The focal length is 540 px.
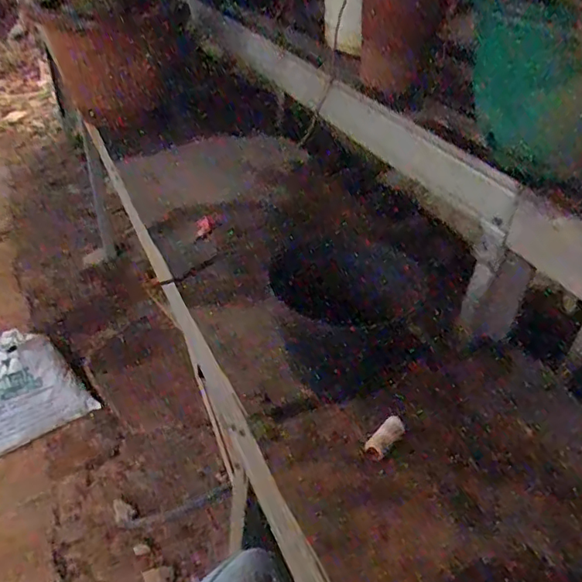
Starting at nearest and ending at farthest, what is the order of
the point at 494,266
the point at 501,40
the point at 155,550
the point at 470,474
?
the point at 501,40 → the point at 470,474 → the point at 494,266 → the point at 155,550

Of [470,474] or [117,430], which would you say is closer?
[470,474]

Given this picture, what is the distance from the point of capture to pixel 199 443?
132.2cm

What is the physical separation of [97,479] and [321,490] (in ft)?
2.678

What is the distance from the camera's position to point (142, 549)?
1078 mm

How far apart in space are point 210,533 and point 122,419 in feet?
1.329

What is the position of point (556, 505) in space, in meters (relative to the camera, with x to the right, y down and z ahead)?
(0.274, 0.221, 0.560)

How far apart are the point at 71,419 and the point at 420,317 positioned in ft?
3.307

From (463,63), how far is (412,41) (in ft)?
0.262

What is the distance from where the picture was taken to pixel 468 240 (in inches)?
25.48

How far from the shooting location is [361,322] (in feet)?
2.229

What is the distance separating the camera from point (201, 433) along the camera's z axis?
4.404 ft

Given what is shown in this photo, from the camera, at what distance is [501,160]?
1.935ft

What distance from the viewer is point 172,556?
1.066m

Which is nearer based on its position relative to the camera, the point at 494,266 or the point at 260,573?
the point at 260,573

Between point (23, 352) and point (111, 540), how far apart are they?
53.2 centimetres

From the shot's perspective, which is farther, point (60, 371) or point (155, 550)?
point (60, 371)

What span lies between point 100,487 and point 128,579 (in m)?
0.216

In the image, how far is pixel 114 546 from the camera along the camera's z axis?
1113mm

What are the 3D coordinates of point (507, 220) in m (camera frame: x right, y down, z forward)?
(0.250, -0.081, 0.630)

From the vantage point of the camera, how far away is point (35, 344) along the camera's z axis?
137.1 cm

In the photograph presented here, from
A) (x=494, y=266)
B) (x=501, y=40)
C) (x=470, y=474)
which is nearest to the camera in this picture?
(x=501, y=40)

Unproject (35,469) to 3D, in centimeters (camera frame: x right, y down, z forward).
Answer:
(-60.5, 42.2, 128.7)
